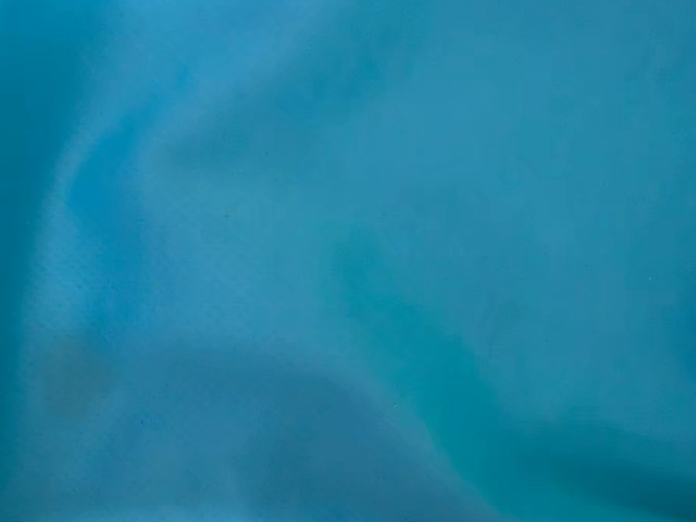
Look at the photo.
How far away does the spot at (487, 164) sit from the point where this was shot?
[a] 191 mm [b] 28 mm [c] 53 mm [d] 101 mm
d
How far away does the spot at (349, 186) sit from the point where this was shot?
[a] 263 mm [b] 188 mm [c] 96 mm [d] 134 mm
c
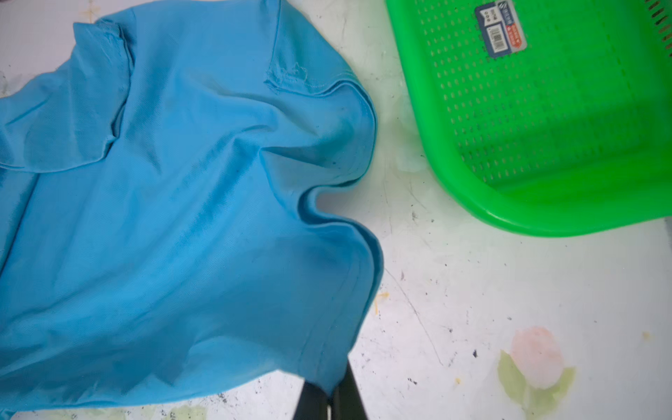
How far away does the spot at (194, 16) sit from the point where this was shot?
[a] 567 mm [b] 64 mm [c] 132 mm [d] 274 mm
d
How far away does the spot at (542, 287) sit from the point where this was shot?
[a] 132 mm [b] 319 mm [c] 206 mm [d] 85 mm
c
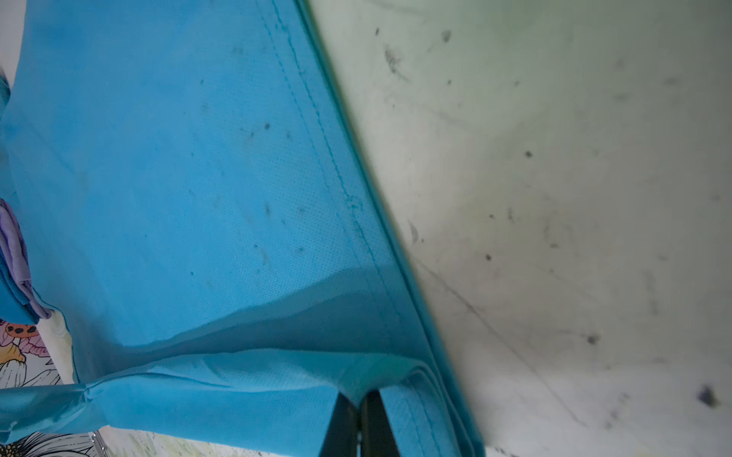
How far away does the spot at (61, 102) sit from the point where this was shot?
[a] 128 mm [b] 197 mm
b
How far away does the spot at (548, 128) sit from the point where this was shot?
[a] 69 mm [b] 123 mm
a
